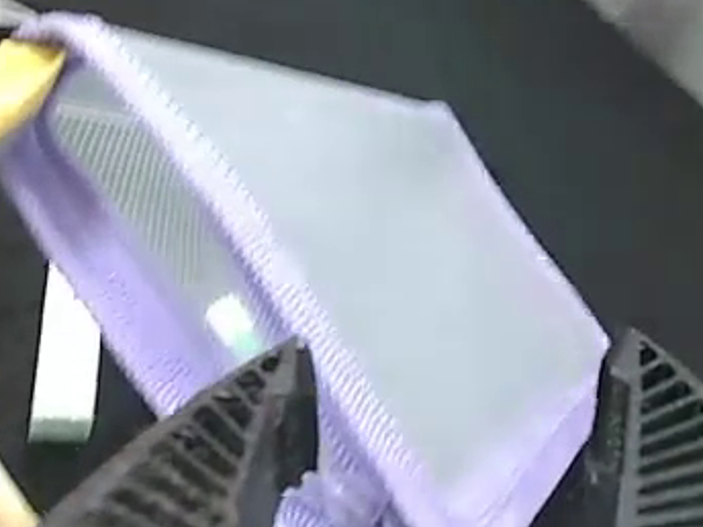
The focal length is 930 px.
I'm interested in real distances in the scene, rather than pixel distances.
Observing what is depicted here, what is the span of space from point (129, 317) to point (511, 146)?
23.6 centimetres

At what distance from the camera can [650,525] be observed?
91 millimetres

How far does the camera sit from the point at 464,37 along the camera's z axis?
399 millimetres

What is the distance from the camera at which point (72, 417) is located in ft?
0.865

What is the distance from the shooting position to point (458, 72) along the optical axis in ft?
1.270

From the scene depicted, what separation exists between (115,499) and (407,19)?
330 millimetres

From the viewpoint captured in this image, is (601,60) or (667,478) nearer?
(667,478)

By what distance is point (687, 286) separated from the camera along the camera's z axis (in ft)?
1.199

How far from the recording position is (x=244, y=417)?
11.3cm

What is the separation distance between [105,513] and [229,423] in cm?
2.2

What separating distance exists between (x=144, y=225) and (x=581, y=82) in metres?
0.283

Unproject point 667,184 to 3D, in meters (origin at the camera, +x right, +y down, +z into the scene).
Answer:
(0.136, -0.034, 0.392)

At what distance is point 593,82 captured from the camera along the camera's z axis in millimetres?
412

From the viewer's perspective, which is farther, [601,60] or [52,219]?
[601,60]

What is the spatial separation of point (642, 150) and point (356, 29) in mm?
135

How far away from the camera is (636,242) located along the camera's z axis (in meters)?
0.369

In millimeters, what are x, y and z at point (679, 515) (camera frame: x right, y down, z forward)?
(32, 25, 92)

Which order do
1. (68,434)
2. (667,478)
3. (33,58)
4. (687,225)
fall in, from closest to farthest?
(667,478) → (33,58) → (68,434) → (687,225)

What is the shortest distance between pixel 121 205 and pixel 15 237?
128mm

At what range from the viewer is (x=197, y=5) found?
0.360 meters

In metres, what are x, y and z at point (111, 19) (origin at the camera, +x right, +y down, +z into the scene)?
(-0.089, -0.090, 0.343)

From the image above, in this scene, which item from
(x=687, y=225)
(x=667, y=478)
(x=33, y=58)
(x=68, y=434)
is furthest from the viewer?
(x=687, y=225)

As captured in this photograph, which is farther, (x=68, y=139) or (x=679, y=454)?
(x=68, y=139)
